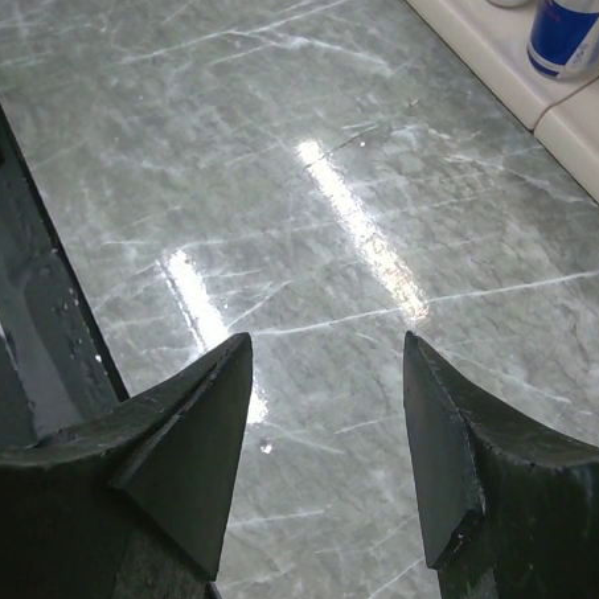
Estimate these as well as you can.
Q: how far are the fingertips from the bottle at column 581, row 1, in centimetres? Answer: 30.0 cm
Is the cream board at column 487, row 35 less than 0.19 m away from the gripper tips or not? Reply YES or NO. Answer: NO
